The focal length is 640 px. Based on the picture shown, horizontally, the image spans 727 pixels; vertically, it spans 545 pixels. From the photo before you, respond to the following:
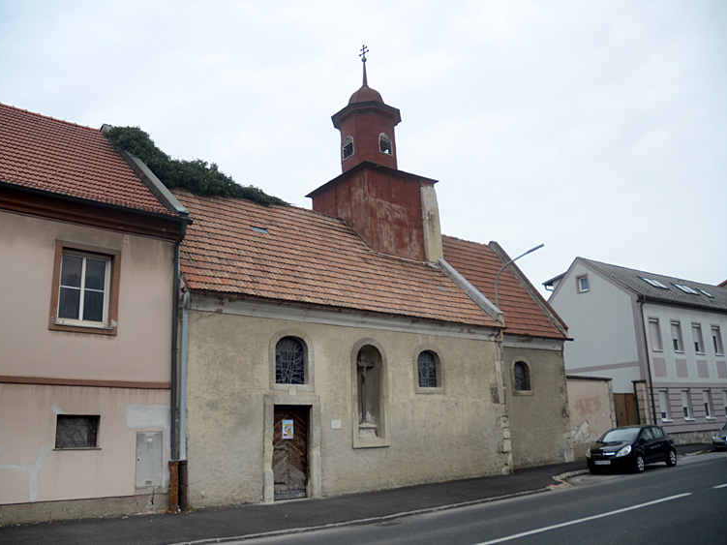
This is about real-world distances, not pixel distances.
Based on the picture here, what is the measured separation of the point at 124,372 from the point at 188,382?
133 cm

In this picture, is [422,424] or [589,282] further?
[589,282]

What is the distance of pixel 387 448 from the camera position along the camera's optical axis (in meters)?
16.3

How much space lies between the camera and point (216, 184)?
701 inches

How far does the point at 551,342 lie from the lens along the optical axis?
22.8m

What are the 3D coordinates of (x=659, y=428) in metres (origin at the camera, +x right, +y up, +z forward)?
(9.14, -4.81, 19.76)

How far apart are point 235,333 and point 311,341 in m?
2.08

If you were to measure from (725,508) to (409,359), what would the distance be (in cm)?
849

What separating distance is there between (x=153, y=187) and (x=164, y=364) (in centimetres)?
412

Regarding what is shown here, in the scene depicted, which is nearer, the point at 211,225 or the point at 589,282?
the point at 211,225

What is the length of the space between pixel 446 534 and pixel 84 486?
21.1ft

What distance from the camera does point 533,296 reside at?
2471 cm

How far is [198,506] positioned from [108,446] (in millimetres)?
2201

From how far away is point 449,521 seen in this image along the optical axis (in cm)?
1134

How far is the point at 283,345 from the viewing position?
49.2 ft

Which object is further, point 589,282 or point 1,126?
point 589,282

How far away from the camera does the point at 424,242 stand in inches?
877

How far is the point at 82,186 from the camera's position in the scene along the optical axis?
42.2ft

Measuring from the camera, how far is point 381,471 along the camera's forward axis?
1609cm

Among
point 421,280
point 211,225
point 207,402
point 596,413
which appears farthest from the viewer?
point 596,413

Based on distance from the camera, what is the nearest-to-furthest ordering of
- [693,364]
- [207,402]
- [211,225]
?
[207,402] < [211,225] < [693,364]

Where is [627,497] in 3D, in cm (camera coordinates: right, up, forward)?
(521, -443, 1262)

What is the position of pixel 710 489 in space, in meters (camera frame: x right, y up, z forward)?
(6.98, -4.37, 12.90)
